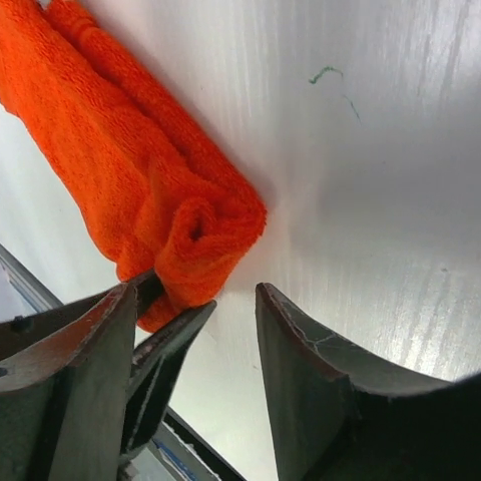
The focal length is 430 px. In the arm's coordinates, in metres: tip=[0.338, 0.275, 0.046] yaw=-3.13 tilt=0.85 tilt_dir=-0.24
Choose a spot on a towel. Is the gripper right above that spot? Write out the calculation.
Towel: pixel (173, 210)
Where the gripper would land: (248, 255)
Gap right in the image ≈ -0.032 m
Gap up in the image ≈ 0.007 m
Image right, in the arm's axes = (cos(yaw), sin(yaw)) = (cos(-3.13), sin(-3.13)) = (-1.000, -0.012)
Image up, in the arm's axes = (-sin(yaw), cos(yaw)) = (0.012, -1.000)
Move = gap right × image right + gap up × image up = -0.032 × (-1.000, -0.012) + 0.007 × (0.012, -1.000) = (0.032, -0.007) m
Target = tip + move = (0.338, 0.275) + (0.032, -0.007) = (0.370, 0.268) m
Length of the move = √(0.032² + (-0.007)²) = 0.033 m
Lined up (within 0.02 m)? 0.033 ≥ 0.02, so no
